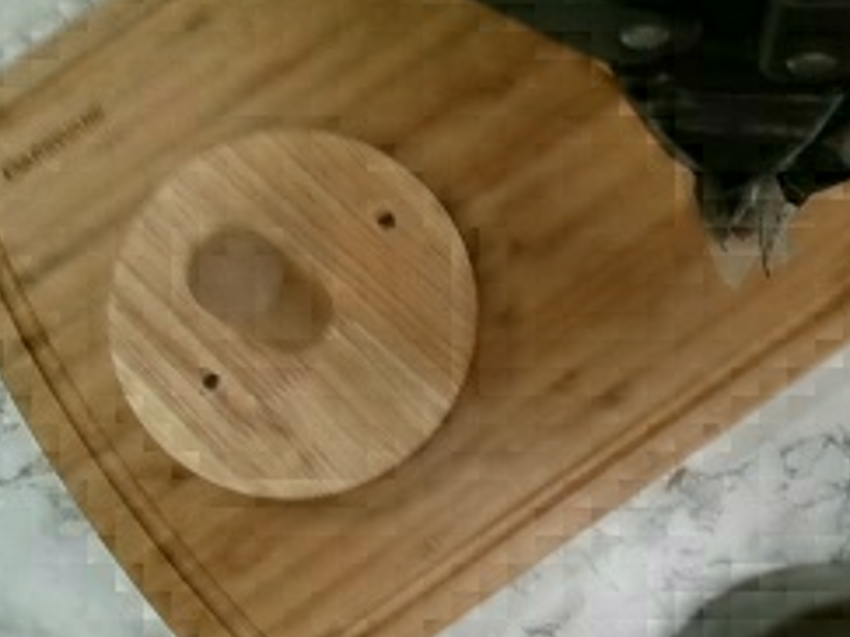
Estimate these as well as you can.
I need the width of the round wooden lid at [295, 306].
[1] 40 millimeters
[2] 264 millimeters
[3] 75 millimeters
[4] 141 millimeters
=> 4
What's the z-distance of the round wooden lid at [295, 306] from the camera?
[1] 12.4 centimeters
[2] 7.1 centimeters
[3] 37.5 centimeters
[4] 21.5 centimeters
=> 3
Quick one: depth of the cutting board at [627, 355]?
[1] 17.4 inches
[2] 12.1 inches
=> 1
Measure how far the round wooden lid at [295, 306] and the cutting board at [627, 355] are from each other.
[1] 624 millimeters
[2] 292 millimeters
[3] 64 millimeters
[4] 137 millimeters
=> 4
